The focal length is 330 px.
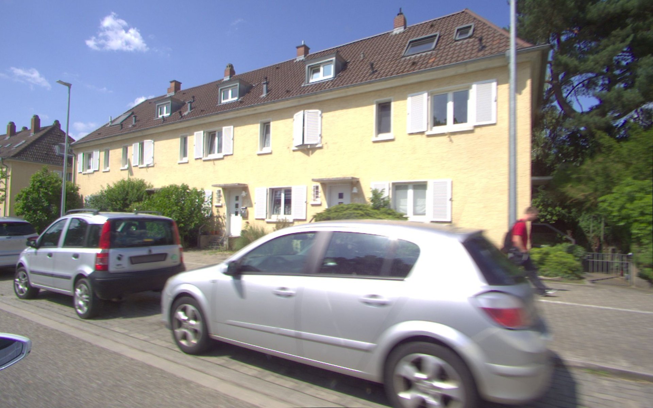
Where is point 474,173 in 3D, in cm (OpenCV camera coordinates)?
(463, -110, 1047)

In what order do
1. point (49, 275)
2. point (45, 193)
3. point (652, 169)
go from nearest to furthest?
point (49, 275)
point (652, 169)
point (45, 193)

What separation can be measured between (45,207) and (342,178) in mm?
19848

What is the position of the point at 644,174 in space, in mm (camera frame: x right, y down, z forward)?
(8420, -898, 8848)

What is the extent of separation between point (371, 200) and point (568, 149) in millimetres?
13576

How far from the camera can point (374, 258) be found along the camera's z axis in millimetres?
3969

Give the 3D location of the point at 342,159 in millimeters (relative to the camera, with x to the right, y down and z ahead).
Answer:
(604, -1883, 12862)

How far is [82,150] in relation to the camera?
2352 cm

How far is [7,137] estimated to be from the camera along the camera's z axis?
36318mm

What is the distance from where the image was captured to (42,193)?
70.1 feet

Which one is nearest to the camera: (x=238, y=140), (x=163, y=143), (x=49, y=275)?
(x=49, y=275)

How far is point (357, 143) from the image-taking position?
12563 mm

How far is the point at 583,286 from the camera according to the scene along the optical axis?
7.11 meters

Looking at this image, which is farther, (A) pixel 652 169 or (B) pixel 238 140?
(B) pixel 238 140

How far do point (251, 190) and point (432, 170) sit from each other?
808cm

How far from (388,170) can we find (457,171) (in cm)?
234

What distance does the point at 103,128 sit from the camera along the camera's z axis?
24328 mm

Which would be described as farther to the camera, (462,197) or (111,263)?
(462,197)

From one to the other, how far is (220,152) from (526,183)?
14945 mm

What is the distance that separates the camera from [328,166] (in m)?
13.2

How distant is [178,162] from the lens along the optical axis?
17929mm

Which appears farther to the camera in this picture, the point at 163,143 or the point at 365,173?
the point at 163,143

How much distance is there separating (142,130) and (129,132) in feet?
4.03
